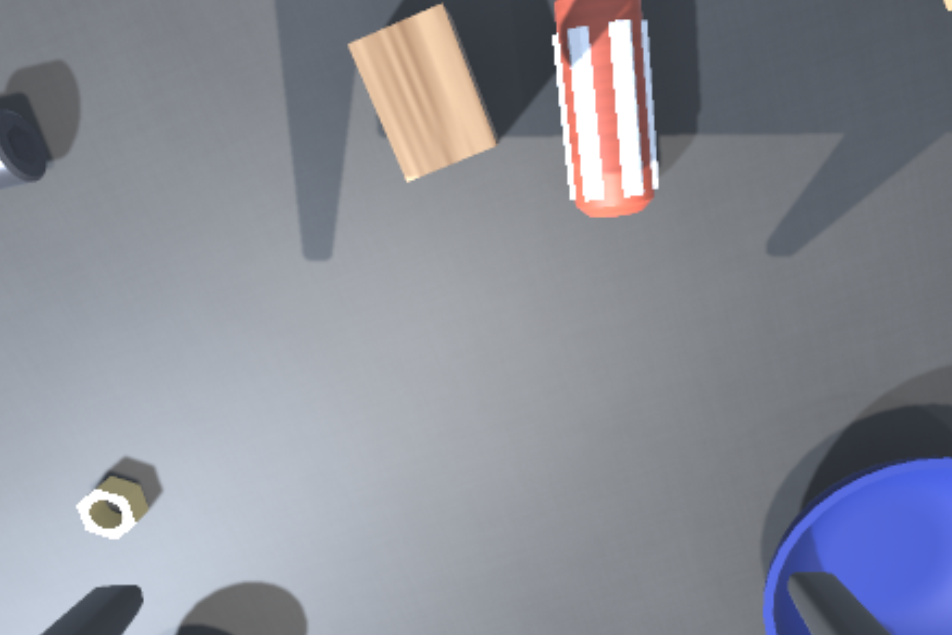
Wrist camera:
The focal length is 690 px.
Say whether the arm needs to shift left or right to align with the nut at 109,518.
Left
Depth estimate for the bowl at 929,568, please. I need it in m.
0.228 m
would 0.052 m of forward travel leave the gripper short of the nut at 109,518
Answer yes or no.
Yes
Is the closest approach of the TCP's axis to the block at 424,92 within 0.04 m? Answer yes or no.
No
quick one: wrist camera frame, up or down for the fingers to point at the screwdriver at 603,68
Up
In the camera on the hand, the spot at pixel 668,116 is how much up or down from the gripper center line (m)?
Up 0.076 m
How far left or right of the fingertips is the bowl at 929,568 (m)?
Right 0.145 m
